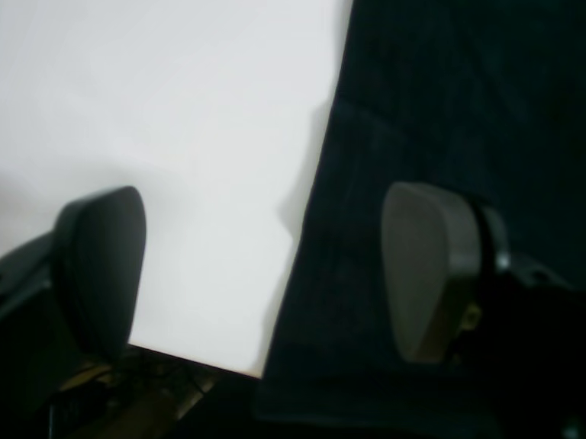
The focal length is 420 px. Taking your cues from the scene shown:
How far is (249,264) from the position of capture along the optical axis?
24.2cm

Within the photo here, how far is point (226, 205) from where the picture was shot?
245mm

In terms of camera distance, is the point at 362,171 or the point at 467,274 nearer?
the point at 467,274

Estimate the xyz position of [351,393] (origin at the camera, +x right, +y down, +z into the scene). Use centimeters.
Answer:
(3.1, 9.4, 22.1)

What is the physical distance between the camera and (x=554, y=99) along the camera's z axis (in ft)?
0.657

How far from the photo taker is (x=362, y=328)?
222 millimetres

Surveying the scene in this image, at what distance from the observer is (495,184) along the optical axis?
0.679ft

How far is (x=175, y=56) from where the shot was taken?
25.0 cm

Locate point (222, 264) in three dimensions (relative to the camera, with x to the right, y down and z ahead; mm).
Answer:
(-43, 27, 246)

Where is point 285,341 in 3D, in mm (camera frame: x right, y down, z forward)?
(-4, 69, 233)

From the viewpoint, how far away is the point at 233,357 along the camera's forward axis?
24.5cm

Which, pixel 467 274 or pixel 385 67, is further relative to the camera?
pixel 385 67

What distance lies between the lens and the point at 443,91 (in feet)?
0.697

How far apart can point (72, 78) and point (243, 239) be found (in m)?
0.153

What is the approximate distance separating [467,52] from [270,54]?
102 mm

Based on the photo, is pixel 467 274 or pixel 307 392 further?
pixel 307 392

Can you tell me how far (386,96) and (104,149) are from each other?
0.569 feet

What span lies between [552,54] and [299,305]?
174mm

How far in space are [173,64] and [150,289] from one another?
0.455 feet

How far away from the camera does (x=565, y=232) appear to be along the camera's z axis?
0.605 feet
